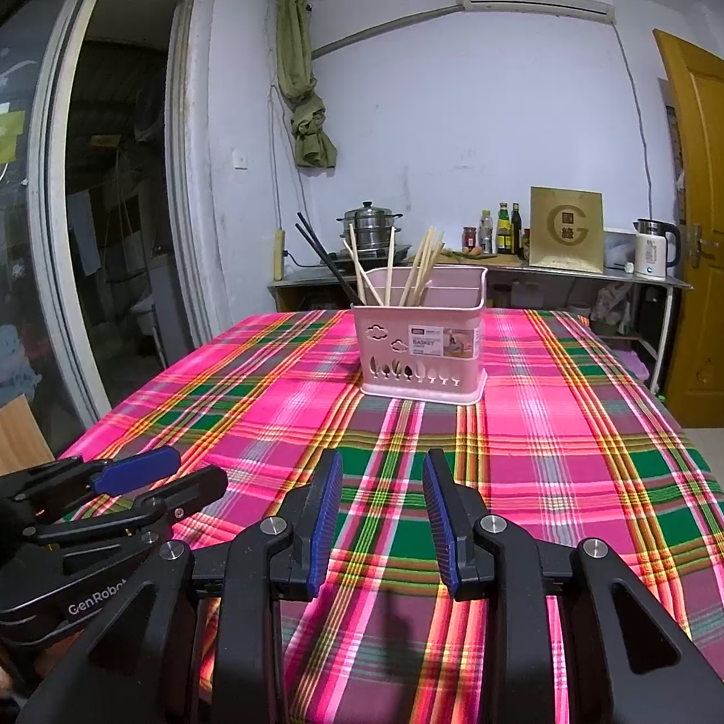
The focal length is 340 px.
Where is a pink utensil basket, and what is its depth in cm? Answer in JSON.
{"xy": [417, 353], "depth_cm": 37.5}
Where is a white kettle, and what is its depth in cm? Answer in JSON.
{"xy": [652, 265], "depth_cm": 95.1}
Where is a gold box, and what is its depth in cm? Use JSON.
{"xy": [566, 219], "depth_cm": 102.1}
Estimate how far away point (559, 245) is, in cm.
108.3
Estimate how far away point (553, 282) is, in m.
1.454
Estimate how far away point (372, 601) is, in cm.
17.6
